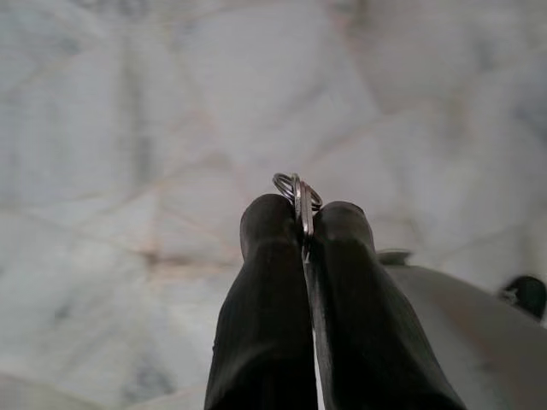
Find the distance between the point at (x=62, y=172) and the camera. I need it in millimetres. Number only. -> 777
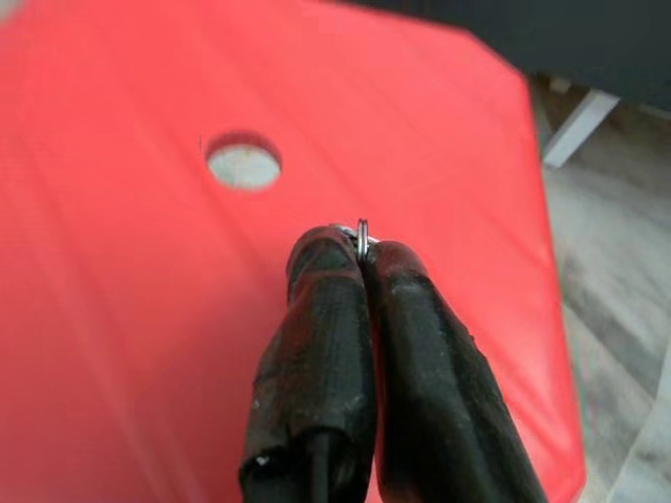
Find the distance between the point at (x=144, y=256) and the camera. I need it in millimetres. Number only. -> 129
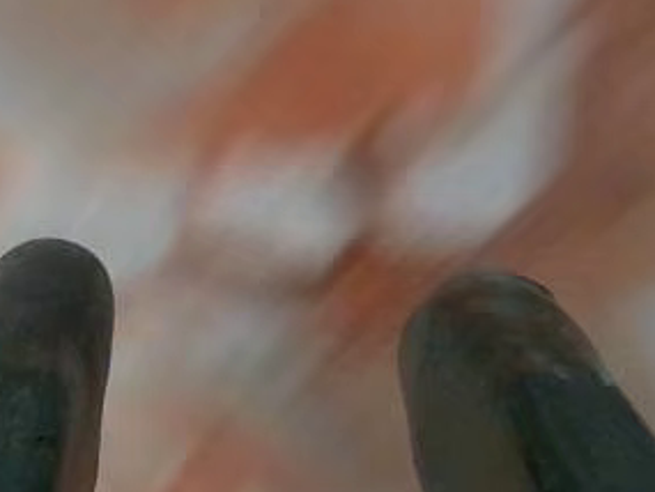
Find the distance between the point at (x=502, y=40) and the camera. I need it in millimetres. Number only. -> 126
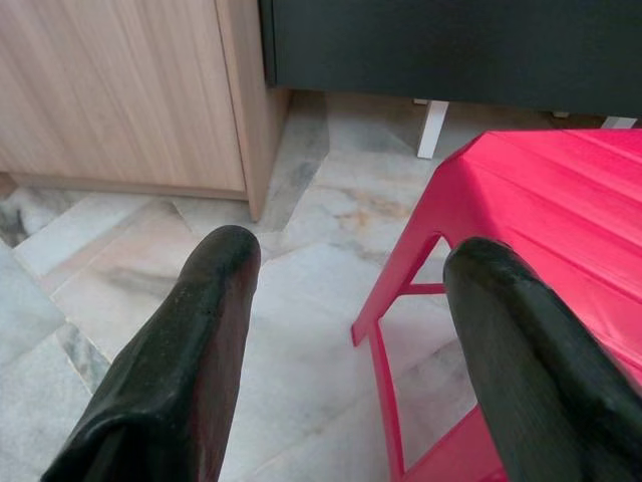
Find the distance between the point at (x=630, y=330) and the camera. I need it in millimetres. Number only. -> 231
